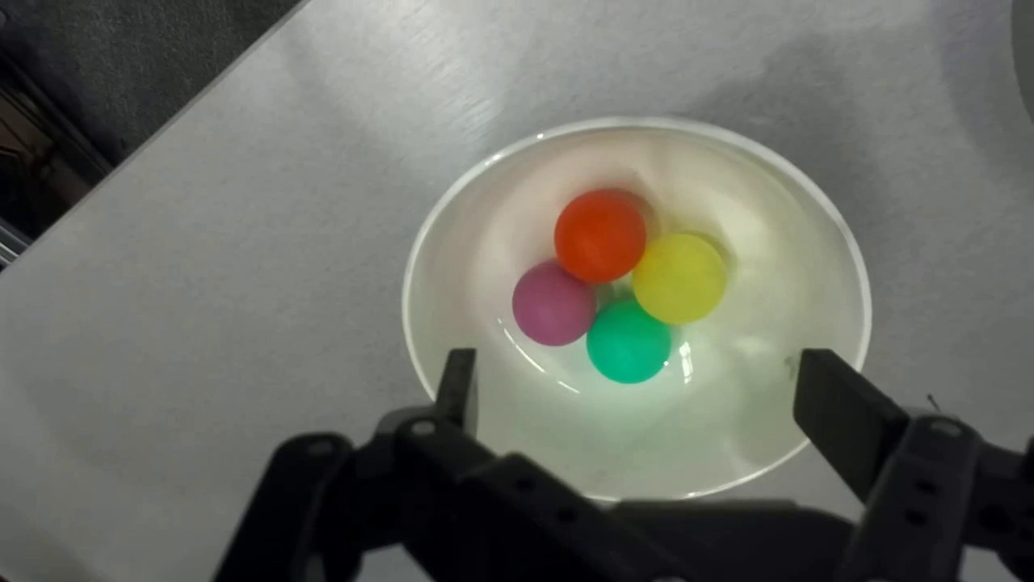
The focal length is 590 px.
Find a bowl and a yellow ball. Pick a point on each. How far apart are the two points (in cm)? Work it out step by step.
Bowl: pixel (712, 429), depth ≈ 27.9 cm
Yellow ball: pixel (678, 280), depth ≈ 25.5 cm
Gap across the image ≈ 7.4 cm
Depth gap = 27.9 − 25.5 = 2.4 cm
Distance = √(gap across the image² + depth gap²) = √(7.4² + 2.4²) = 7.8 cm
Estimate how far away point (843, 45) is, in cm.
23.4
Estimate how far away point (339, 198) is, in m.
0.313
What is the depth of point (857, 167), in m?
0.257
